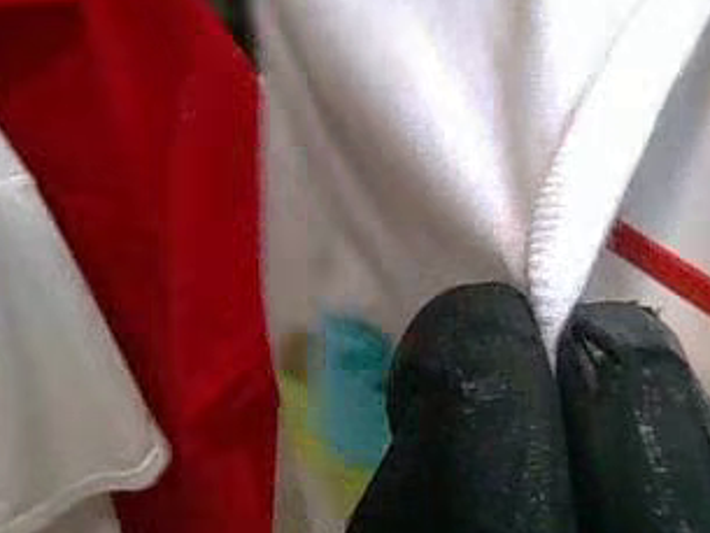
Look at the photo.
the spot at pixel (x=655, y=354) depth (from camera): 7.5 cm.
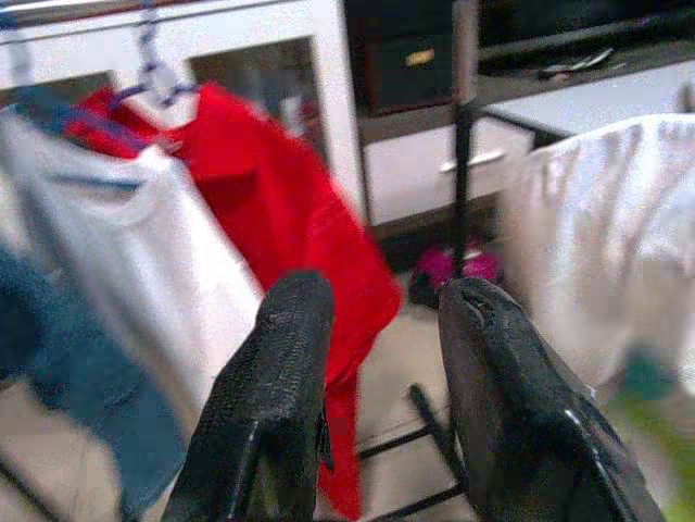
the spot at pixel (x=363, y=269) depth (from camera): 45.4 cm.
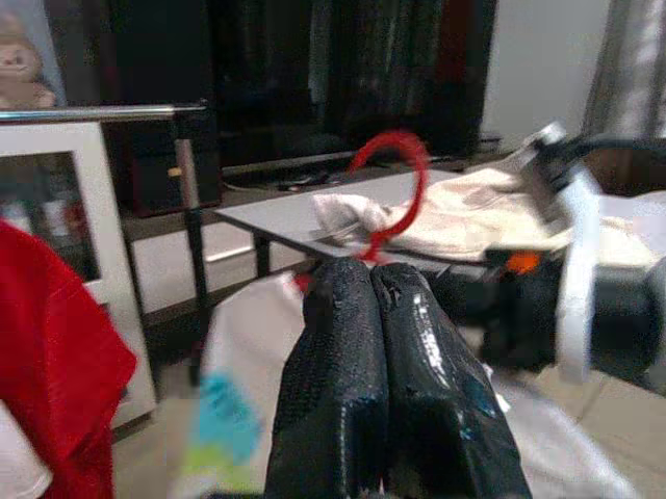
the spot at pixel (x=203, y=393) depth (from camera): 36.2 cm.
